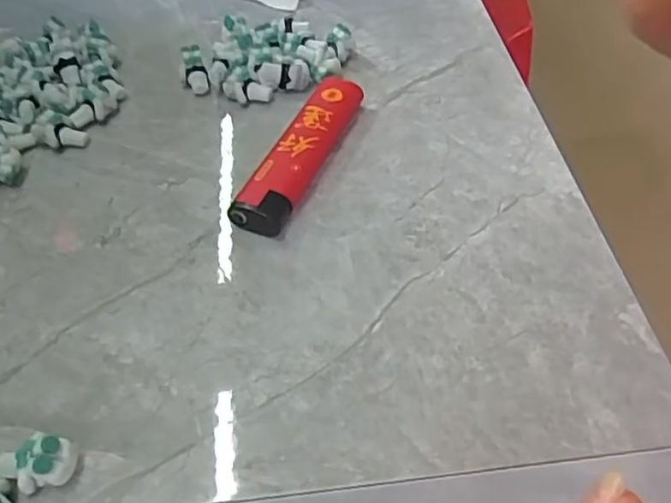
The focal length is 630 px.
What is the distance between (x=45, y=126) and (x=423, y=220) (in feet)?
0.47

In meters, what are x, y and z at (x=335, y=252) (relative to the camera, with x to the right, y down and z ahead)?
(0.000, 0.000, 0.204)

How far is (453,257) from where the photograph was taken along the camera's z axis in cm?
20.2

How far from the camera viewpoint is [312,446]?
0.16 meters

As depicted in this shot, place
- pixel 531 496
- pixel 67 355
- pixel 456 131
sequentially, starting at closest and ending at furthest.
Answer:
1. pixel 531 496
2. pixel 67 355
3. pixel 456 131

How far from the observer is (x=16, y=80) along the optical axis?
24.6 cm

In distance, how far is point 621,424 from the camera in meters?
0.17

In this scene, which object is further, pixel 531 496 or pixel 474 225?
pixel 474 225

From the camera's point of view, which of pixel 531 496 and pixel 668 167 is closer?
pixel 531 496

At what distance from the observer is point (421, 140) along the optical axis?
24.0 cm

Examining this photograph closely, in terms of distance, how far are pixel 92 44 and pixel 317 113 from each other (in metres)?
0.11

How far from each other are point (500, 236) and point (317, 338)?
0.236 feet

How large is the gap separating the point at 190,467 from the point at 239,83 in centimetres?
15.0

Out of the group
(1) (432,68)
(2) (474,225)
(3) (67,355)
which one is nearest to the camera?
(3) (67,355)

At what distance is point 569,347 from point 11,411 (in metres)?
0.16

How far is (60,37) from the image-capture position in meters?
0.27

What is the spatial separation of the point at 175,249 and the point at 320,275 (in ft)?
0.16

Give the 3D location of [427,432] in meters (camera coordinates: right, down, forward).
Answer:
(0.024, 0.048, 0.165)

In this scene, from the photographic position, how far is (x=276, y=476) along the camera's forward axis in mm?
158

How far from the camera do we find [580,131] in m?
1.50

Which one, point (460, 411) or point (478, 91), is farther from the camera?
point (478, 91)

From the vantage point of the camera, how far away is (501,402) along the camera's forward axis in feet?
0.56

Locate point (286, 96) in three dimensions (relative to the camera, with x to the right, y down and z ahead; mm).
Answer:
(-20, -63, 255)
